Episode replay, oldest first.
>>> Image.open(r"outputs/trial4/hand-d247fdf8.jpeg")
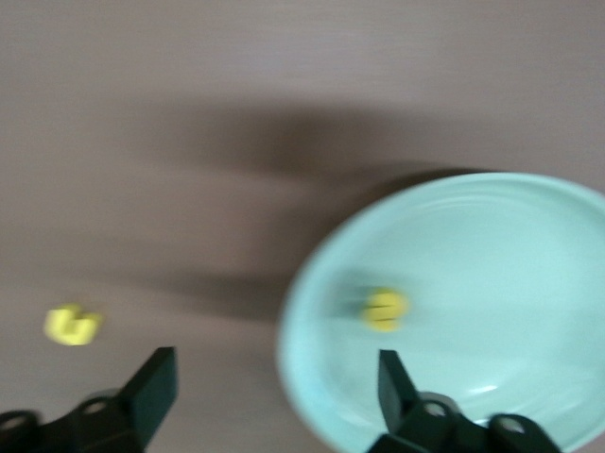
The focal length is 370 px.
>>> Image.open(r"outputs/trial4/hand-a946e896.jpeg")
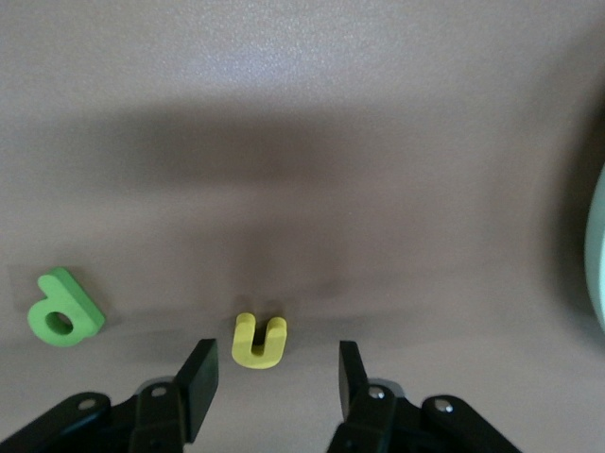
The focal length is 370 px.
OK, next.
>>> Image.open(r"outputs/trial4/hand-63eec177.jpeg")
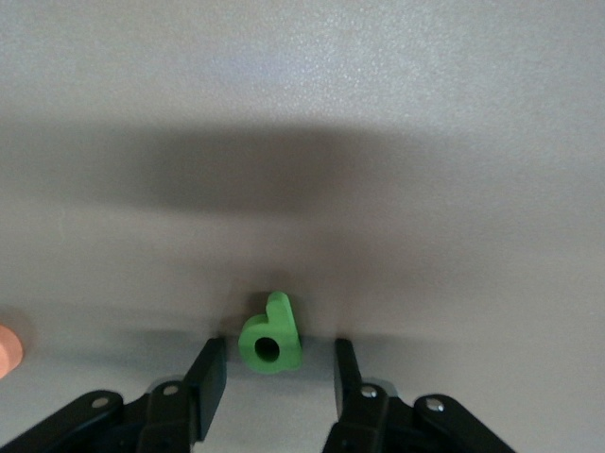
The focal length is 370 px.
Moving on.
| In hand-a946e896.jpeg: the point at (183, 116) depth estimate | 13.5 centimetres. |
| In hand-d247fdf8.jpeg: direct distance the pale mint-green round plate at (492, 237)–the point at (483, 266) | 1.7 centimetres. |
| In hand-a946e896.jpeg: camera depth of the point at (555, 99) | 14.2 centimetres. |
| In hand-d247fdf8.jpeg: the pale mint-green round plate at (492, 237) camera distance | 19.2 centimetres. |
